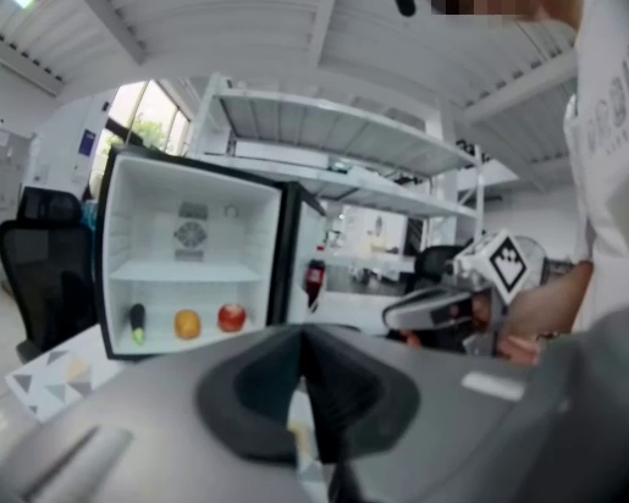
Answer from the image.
Which object lies further away from the lens, pixel <182, 299> or pixel <384, 285>?
Answer: pixel <384, 285>
depth from camera for pixel <222, 197>
Answer in millimeters. A rough figure will do. Spell it out.
Answer: five hundred forty-three millimetres
checking depth order, pixel <446, 90> or pixel <351, 344> nearer the camera?
Answer: pixel <351, 344>
How far is pixel <353, 76> from where the picture was taken in millimeters? A rough figure will do. Spell it out.
Answer: one thousand three hundred twenty-six millimetres
Is the separation between pixel <138, 221> and the camera under 200 millimetres? Write 1 for yes and 0 for no.
Answer: 0
